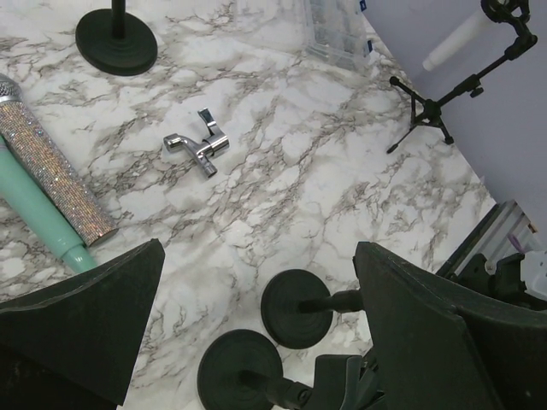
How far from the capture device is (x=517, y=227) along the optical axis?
760 mm

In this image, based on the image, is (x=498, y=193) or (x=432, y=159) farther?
(x=498, y=193)

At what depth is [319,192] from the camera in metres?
0.56

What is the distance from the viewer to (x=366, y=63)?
0.72 metres

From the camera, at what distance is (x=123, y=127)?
18.16 inches

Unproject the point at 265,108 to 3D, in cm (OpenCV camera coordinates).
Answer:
(-1.8, -17.1, 57.2)

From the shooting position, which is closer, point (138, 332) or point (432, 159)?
point (138, 332)

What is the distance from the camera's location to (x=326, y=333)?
1.549ft

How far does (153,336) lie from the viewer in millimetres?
396

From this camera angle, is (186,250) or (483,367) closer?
(483,367)

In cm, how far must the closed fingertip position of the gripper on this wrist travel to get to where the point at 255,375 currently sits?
28.4

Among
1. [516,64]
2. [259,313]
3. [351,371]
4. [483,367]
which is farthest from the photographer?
[516,64]

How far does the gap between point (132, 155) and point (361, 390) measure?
393mm

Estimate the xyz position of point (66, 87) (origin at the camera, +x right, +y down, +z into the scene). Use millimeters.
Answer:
(-283, -164, 447)

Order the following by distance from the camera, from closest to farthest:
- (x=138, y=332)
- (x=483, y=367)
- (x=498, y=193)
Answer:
(x=483, y=367), (x=138, y=332), (x=498, y=193)

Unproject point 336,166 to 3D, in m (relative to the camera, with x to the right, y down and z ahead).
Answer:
(0.108, -0.076, 0.596)

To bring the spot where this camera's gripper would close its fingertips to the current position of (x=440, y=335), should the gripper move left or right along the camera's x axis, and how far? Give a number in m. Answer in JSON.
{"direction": "right", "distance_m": 0.044}

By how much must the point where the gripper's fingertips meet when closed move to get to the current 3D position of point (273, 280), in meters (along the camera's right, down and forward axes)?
(0.004, 0.082, 0.323)

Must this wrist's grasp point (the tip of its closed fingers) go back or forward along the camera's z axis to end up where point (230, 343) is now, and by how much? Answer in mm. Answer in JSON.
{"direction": "forward", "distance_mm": 270}

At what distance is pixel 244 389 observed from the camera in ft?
1.32

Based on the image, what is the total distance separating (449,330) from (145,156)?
0.46m

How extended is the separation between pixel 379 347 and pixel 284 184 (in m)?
0.43

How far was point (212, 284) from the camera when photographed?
1.455 ft

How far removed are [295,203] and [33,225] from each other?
1.128ft

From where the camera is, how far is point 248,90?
1.869 ft

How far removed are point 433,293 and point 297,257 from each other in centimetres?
42.4

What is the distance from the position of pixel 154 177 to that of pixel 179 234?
8.7 centimetres
